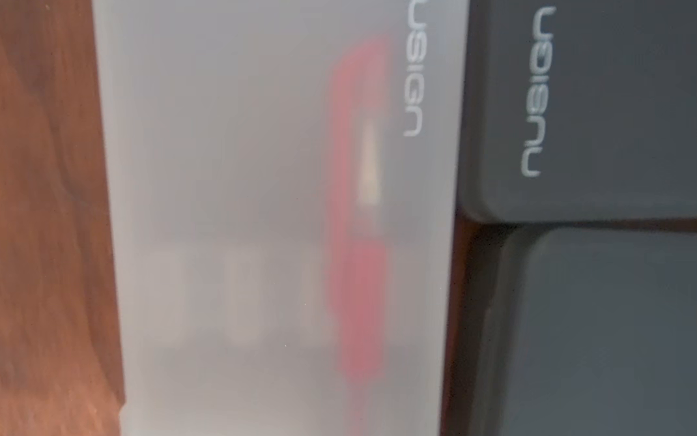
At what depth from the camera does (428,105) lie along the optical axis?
9.8cm

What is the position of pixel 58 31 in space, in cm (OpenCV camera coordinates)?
(-6.8, -4.1, 9.9)

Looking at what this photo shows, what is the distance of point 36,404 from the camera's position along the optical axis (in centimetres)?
10.0

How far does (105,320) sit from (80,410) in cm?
2.5

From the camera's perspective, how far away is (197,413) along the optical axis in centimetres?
9.0

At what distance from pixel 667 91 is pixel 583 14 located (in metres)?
0.022

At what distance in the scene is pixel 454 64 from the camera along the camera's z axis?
0.098 meters

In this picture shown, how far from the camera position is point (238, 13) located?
9.3cm

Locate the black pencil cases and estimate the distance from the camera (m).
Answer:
(655, 56), 0.100 m

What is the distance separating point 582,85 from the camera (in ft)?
0.320

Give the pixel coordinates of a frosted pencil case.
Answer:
(277, 293)

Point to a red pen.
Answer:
(359, 226)

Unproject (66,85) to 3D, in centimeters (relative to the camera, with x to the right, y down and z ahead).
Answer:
(-6.8, -3.0, 9.9)

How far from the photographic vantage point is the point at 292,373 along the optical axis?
95 mm

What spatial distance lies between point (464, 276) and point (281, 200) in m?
0.047

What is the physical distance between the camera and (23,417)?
0.100m

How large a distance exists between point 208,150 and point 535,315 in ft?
0.247
